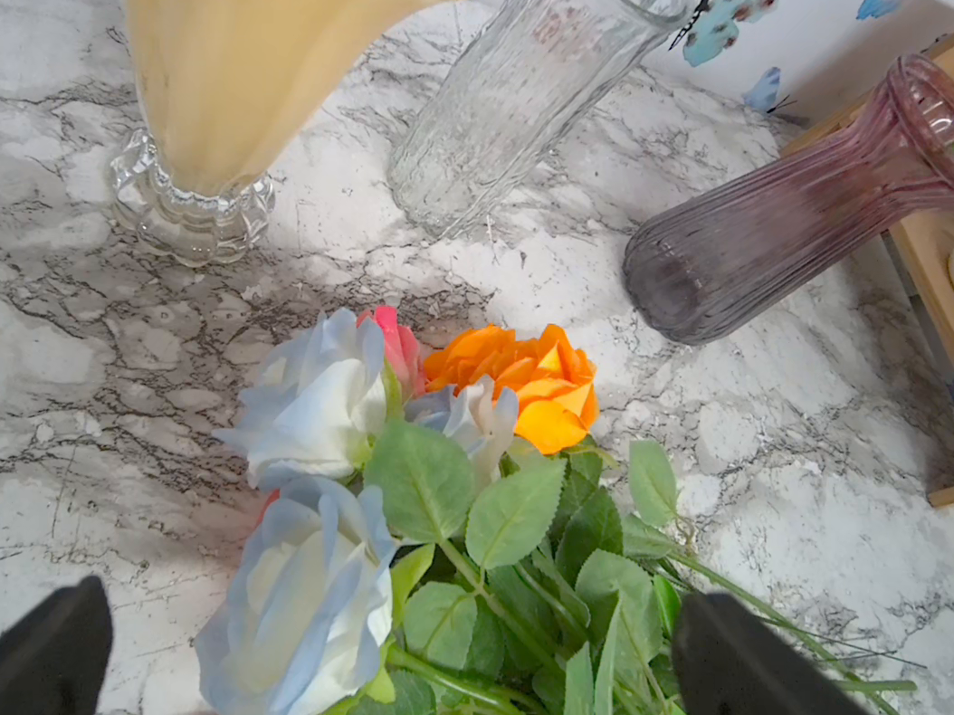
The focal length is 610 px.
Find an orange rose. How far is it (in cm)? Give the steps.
Pixel: (546, 370)
Endpoints: (456, 338), (598, 415)
Span in pixels = √((598 - 456)² + (415 - 338)²) = 162 px
Actual span ≈ 7.9 cm
Distance from the camera = focal length × actual span / span in pixels = 610 × 7.9 / 162 = 29.7 cm
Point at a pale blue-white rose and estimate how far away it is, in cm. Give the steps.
Pixel: (299, 627)
Endpoints: (233, 583), (380, 660)
Span in pixels = √((380 - 233)² + (660 - 583)²) = 166 px
Actual span ≈ 5.1 cm
Distance from the camera = focal length × actual span / span in pixels = 610 × 5.1 / 166 = 18.7 cm
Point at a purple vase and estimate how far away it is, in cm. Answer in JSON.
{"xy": [751, 238], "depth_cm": 40.0}
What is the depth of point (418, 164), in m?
0.389
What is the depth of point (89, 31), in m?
0.362
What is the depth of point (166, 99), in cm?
24.0
